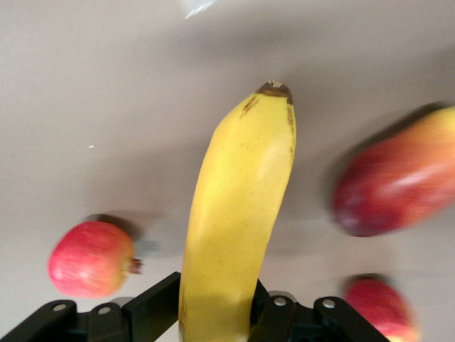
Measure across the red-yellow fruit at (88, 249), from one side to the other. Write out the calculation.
Real size ≈ 7.6 cm
Edges: (72, 228), (118, 288)
Size in the image = √((118 - 72)² + (288 - 228)²) = 76 px
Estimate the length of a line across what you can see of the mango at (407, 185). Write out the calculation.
Real size ≈ 6.2 cm
Edges: (382, 140), (425, 217)
Size in the image = √((425 - 382)² + (217 - 140)²) = 88 px
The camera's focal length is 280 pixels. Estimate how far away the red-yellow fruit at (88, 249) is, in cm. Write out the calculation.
Depth = focal length × real size / size in the image = 280 × 7.6 / 76 = 28.0 cm
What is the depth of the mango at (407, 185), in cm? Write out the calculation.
Depth = focal length × real size / size in the image = 280 × 6.2 / 88 = 19.7 cm
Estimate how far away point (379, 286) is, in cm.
29.5
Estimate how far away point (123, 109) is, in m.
0.23
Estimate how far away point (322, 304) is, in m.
0.11
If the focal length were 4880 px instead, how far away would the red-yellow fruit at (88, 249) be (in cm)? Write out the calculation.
Depth = focal length × real size / size in the image = 4880 × 7.6 / 76 = 488.0 cm
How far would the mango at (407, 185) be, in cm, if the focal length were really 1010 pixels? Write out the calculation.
Depth = focal length × real size / size in the image = 1010 × 6.2 / 88 = 71.2 cm
